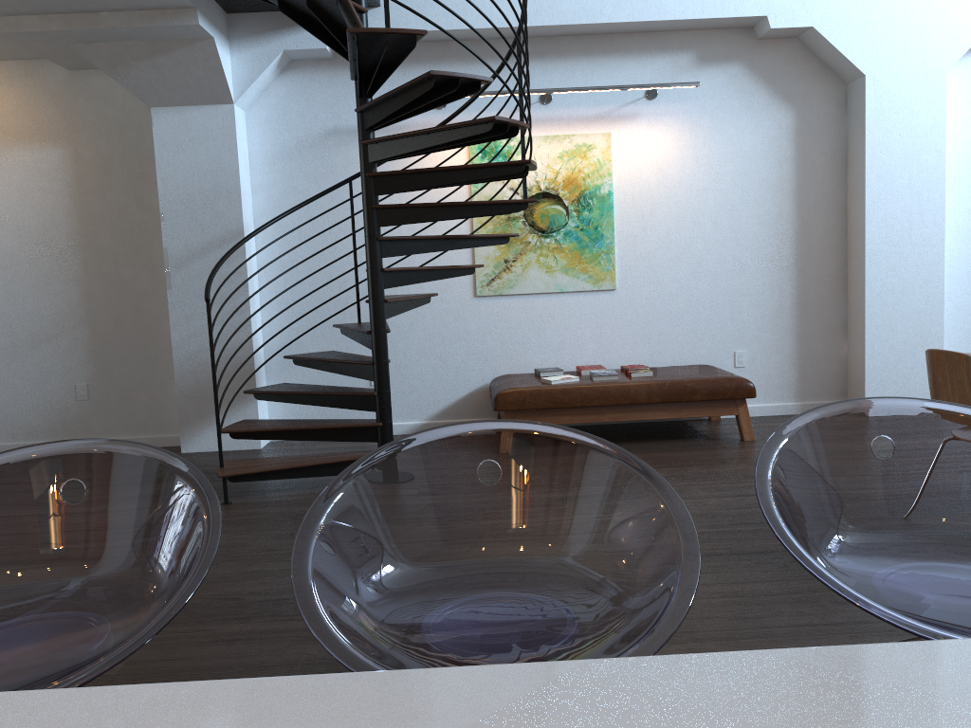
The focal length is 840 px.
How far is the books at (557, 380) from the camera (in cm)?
597.4
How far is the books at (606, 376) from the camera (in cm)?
602.7
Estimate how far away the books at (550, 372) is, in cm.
637.6
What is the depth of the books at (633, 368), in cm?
637.0
